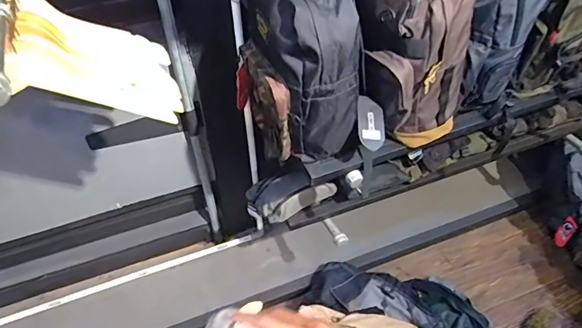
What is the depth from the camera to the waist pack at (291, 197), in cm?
140.3
